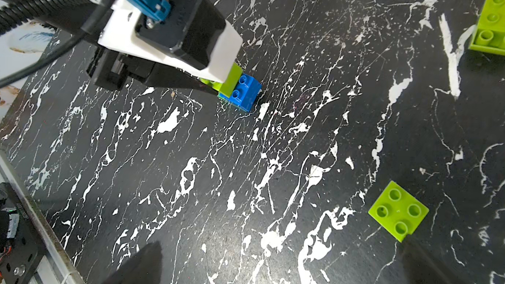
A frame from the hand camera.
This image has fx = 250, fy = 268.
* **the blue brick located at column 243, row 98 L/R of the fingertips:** left
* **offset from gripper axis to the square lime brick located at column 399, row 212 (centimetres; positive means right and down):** [9, 6]
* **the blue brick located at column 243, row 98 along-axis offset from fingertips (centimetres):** 18
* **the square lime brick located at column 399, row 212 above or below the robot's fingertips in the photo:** above
